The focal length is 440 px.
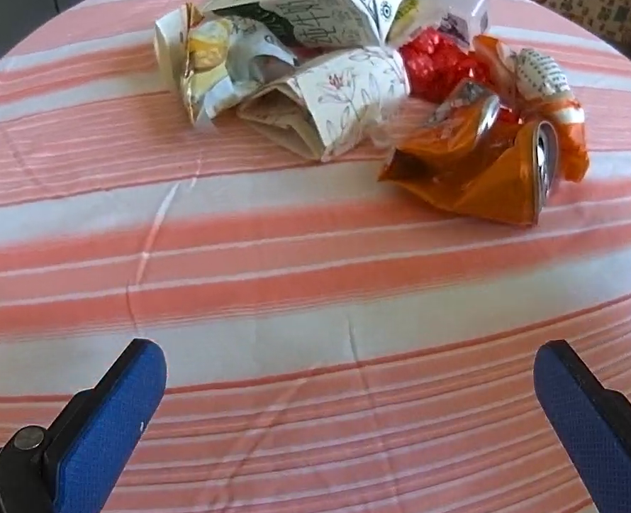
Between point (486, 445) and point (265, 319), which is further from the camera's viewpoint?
point (265, 319)

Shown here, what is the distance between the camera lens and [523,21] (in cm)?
38.6

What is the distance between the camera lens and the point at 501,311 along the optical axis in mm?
184

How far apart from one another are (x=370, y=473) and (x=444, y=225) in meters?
0.122

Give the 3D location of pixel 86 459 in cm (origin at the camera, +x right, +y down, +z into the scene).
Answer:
(-4.5, 4.0, 7.2)

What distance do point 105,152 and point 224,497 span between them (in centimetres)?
19.0

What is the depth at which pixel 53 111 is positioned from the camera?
0.248 m

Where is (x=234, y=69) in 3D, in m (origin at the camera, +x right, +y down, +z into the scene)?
(-0.044, -0.098, 0.215)

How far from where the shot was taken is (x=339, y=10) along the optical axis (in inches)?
7.95

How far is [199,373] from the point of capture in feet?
0.528

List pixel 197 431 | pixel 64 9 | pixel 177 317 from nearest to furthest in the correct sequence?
pixel 197 431 → pixel 177 317 → pixel 64 9

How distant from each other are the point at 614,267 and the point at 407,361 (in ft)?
0.439

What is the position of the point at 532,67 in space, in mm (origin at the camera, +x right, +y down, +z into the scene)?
(128, -111, 222)

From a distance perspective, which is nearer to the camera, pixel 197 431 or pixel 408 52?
pixel 197 431

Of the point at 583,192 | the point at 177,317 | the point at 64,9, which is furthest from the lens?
the point at 64,9

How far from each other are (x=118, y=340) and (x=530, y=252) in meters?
0.196

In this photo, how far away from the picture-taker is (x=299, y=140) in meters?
0.236

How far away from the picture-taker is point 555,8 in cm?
81.8

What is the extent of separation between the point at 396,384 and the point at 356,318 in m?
0.032

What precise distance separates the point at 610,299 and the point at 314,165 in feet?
0.564

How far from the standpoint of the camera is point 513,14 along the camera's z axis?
39.4 centimetres

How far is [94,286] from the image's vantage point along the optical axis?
0.587ft

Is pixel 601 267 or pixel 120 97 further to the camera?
pixel 120 97
